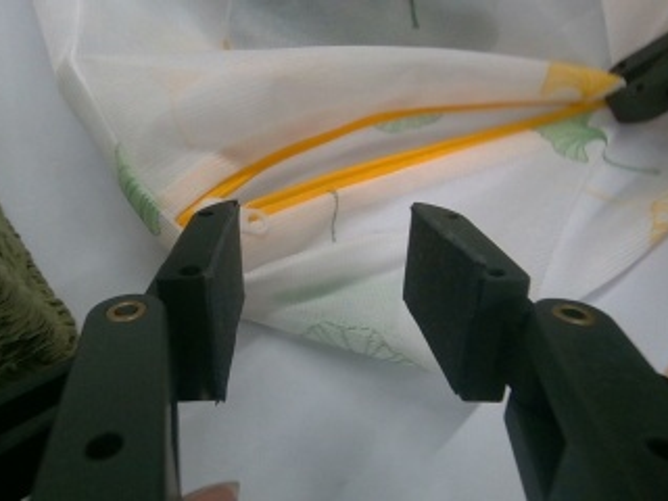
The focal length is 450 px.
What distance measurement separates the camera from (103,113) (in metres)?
0.139

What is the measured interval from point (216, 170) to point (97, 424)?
118 millimetres

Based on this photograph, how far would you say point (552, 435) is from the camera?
0.067 metres

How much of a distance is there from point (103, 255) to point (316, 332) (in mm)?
75

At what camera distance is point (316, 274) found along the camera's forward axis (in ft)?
0.503

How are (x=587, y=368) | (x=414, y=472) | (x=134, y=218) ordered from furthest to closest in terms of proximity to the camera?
(x=134, y=218), (x=414, y=472), (x=587, y=368)

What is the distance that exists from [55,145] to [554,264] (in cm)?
19.2

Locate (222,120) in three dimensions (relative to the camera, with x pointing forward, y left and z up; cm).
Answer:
(15.9, 4.0, 4.7)

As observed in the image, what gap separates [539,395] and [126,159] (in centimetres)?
12.7

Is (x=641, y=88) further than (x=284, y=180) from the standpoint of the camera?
Yes

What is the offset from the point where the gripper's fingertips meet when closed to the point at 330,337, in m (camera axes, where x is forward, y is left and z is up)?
(0.028, 0.001, -0.025)

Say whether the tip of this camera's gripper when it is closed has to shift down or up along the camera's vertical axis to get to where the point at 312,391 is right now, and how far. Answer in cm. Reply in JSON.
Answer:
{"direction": "down", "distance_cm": 4.1}

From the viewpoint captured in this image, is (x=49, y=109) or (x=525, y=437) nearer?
(x=525, y=437)

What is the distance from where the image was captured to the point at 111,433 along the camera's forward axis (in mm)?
51

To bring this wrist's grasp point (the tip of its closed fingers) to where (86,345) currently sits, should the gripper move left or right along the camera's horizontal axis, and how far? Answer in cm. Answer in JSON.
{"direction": "left", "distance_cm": 3.7}

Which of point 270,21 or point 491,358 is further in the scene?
point 270,21

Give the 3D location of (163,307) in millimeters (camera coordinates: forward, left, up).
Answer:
(75, 29, -10)

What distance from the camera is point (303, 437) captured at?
0.131m

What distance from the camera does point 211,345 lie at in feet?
0.255

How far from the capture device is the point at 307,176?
172 millimetres

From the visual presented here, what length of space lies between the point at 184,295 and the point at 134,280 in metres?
0.075

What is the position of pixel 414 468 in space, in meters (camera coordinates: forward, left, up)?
(0.133, -0.023, -0.063)

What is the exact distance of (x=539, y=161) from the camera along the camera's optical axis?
0.202 metres

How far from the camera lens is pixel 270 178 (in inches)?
6.55

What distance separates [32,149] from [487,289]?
0.164 metres

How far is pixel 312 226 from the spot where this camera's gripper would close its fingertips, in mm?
52

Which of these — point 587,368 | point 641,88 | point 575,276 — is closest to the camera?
point 587,368
